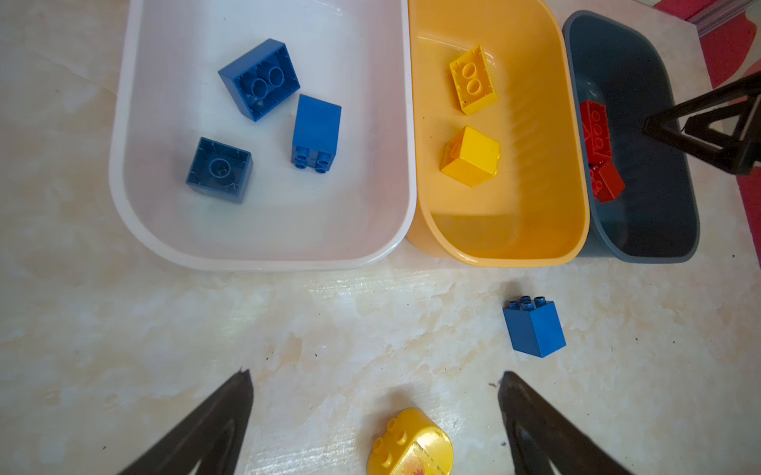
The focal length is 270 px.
If the photo were read like a map with north at the top, which of the blue lego near <260, 80> or the square yellow brick near <471, 152> would be further north?
[A] the square yellow brick
[B] the blue lego
-> B
Is it false that the yellow tub near <516, 221> sits right of the photo's centre?
[A] yes
[B] no
-> B
If the wrist turned the camera away from the blue lego near <260, 80>, would it be turning right or left?
[A] left
[B] right
-> B
If a cloth were dragged sideways across the view toward the left, which would be the final one it met, the blue lego near <260, 80> or the square yellow brick near <471, 152>?
[A] the square yellow brick
[B] the blue lego
-> B
